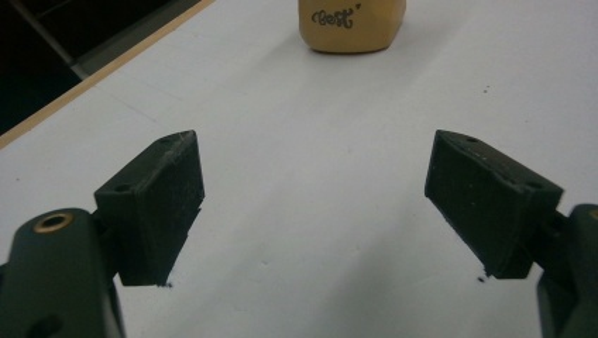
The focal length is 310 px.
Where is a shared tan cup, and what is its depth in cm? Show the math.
Location: (346, 26)
Edge pixels: (299, 26), (399, 26)
Size in pixels = 399 - 299 = 100 px
Physical size: about 7.7 cm
Distance = focal length * physical size / size in pixels = 310 * 7.7 / 100 = 23.9 cm
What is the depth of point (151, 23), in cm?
154.9
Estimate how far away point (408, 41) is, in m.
0.23
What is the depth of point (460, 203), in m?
0.09
